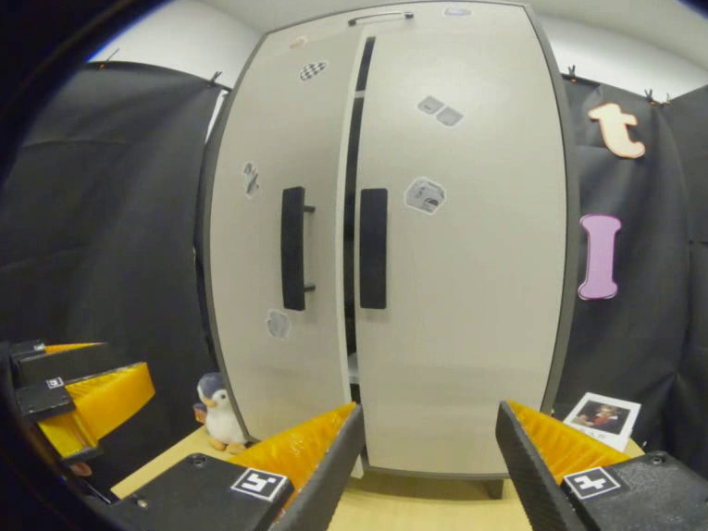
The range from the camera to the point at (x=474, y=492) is forty centimetres.
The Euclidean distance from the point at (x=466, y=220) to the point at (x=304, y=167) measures twenty centimetres.
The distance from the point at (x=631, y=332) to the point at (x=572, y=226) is sixty-five centimetres.
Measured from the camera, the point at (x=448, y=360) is thirty-two centimetres away.
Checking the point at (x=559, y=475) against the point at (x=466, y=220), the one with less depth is the point at (x=559, y=475).
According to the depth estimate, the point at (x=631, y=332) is fifty-four centimetres from the camera.
